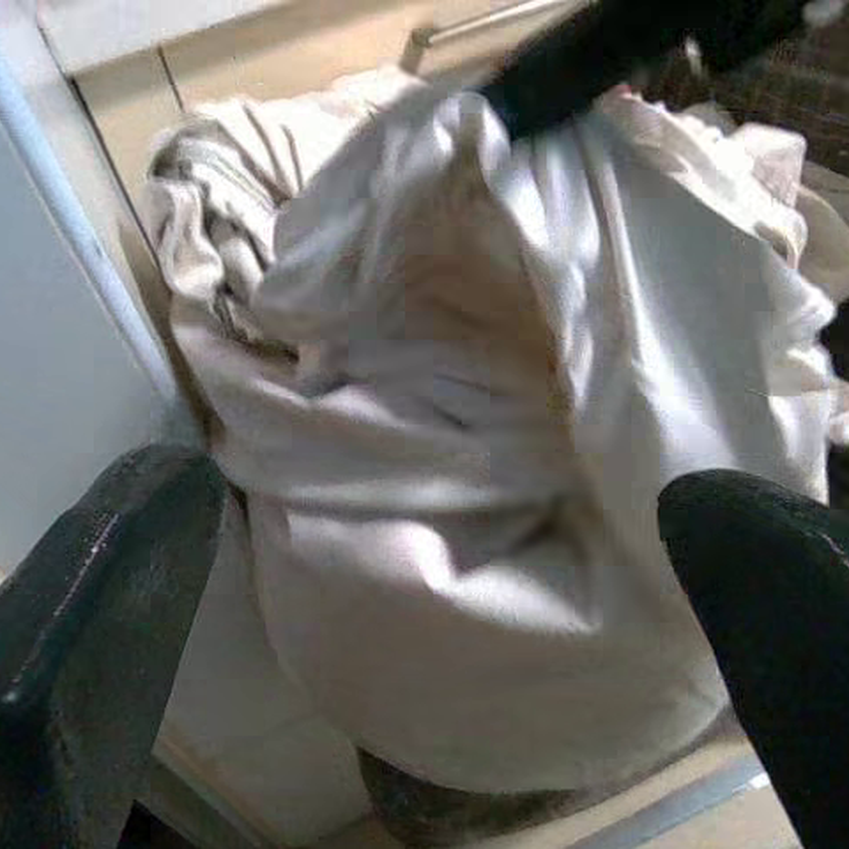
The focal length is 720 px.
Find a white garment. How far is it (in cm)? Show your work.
Location: (469, 381)
Edges: (248, 493), (821, 348)
Size in pixels = √((821 − 248)² + (493 − 348)²) = 591 px
Physical size ≈ 24.8 cm
Depth = focal length × physical size ÷ size in pixels = 720 × 24.8 ÷ 591 = 30.2 cm
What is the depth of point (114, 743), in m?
0.071
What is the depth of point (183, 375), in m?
0.399
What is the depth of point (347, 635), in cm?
34.6
